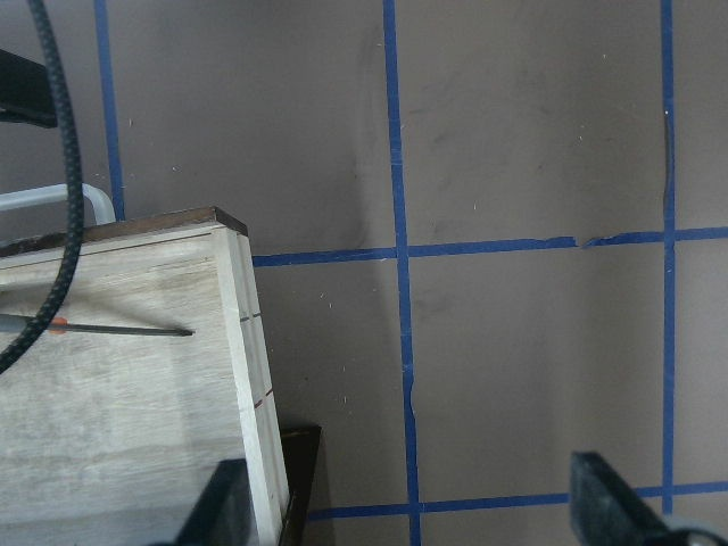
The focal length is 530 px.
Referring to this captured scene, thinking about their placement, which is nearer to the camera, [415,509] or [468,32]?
[468,32]

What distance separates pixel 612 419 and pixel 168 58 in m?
0.507

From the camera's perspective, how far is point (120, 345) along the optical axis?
35.7 cm

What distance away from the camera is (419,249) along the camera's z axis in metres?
0.467

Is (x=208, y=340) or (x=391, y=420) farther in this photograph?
(x=391, y=420)

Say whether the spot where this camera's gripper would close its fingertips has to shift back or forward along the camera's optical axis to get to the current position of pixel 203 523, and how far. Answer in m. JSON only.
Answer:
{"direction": "back", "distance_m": 0.048}

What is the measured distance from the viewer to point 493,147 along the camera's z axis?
0.458 metres

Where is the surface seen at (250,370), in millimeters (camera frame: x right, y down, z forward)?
(-69, 57, 317)

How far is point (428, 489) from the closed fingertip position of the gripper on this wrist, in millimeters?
363

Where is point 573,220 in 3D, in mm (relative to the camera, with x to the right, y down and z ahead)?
(184, -49, 466)

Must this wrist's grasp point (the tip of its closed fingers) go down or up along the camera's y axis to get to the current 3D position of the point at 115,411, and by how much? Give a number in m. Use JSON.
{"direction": "down", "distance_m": 0.034}

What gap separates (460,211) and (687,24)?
0.819 ft

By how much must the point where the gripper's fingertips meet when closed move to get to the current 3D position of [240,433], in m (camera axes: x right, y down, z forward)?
(-0.097, 0.050, 0.197)

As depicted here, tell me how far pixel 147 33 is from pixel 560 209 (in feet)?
1.262

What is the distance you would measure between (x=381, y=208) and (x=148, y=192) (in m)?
0.203

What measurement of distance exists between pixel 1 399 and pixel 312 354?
0.232 meters

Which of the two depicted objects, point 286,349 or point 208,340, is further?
point 286,349

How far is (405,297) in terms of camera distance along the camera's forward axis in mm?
471

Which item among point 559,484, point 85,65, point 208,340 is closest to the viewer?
point 208,340

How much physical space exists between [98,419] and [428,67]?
372 mm

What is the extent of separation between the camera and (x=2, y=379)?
1.169 feet

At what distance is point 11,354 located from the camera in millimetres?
233

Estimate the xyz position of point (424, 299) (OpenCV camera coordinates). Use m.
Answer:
(0.053, 0.022, 0.472)

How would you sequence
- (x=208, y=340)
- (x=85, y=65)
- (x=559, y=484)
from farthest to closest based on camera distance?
1. (x=559, y=484)
2. (x=85, y=65)
3. (x=208, y=340)

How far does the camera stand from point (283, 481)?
0.356m

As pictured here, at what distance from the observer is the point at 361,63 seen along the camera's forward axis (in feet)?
1.471

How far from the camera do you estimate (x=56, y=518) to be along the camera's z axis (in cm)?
35.4
